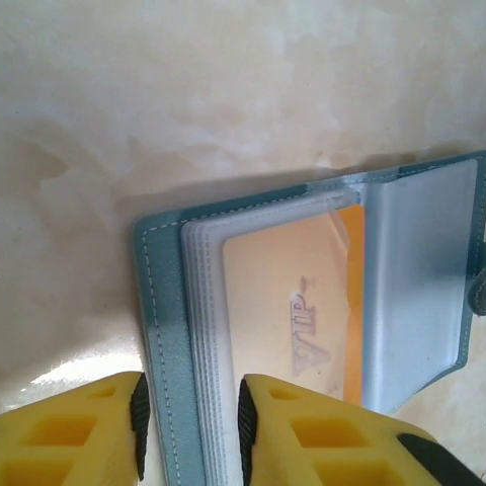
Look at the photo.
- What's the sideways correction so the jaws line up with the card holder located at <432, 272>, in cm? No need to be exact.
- 10 cm to the right
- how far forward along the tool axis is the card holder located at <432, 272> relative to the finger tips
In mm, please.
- Around 69 mm
